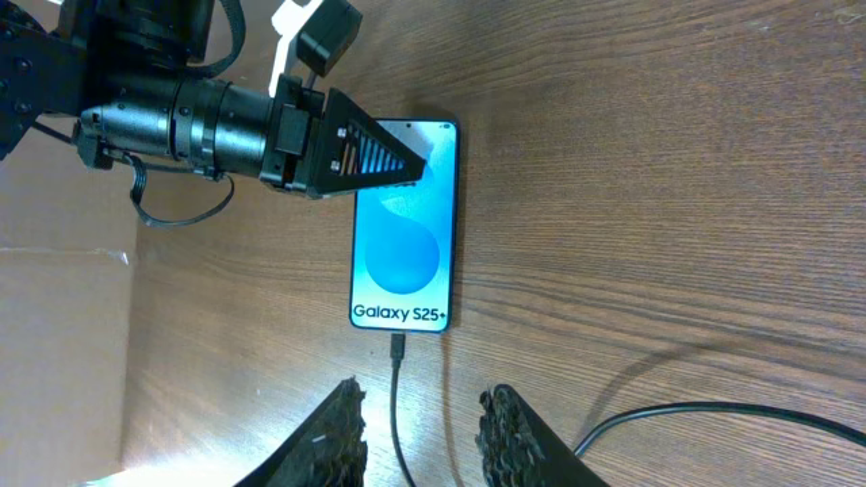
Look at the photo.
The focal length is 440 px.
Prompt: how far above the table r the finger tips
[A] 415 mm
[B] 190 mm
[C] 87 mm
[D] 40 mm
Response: B

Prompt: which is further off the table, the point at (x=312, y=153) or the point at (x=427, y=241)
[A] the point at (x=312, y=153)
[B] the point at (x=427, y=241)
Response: A

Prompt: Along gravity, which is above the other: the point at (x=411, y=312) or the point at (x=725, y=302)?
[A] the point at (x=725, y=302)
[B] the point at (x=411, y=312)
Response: B

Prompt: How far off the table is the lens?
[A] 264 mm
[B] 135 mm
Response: A

